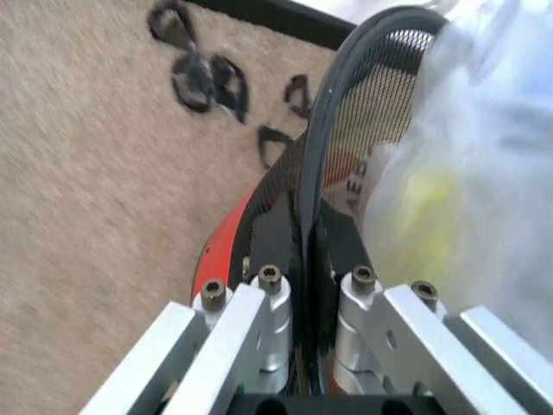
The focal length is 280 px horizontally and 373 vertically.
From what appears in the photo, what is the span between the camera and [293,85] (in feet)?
1.525

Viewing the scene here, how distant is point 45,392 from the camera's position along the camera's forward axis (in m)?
0.294

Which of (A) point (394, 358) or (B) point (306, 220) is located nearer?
(A) point (394, 358)

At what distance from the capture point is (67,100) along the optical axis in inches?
13.31

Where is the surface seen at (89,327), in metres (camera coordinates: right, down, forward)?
(-0.210, 0.102, 0.316)

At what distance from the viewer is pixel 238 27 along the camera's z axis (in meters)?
0.438

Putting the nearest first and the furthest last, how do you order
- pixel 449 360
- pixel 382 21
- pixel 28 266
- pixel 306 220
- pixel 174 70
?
1. pixel 449 360
2. pixel 306 220
3. pixel 382 21
4. pixel 28 266
5. pixel 174 70

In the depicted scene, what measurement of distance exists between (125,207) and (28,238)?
9.9 cm

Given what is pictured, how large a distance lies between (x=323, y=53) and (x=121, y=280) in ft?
1.358

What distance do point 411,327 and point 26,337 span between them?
0.380 meters

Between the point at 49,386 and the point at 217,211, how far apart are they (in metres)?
0.232

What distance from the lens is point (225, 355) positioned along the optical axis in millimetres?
65

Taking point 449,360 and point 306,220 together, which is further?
point 306,220

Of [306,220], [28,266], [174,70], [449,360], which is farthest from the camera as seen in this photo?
[174,70]

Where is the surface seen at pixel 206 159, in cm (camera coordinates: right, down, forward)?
(-9.7, -5.0, 39.5)

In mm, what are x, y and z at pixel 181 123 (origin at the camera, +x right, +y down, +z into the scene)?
(-129, -87, 388)

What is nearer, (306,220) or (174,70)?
(306,220)

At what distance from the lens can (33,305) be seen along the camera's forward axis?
30.0 cm

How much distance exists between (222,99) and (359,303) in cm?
36.8

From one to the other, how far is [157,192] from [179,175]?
32mm

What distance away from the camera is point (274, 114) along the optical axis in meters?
0.445

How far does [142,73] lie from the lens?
376 millimetres

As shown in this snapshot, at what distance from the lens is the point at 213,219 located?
388 mm
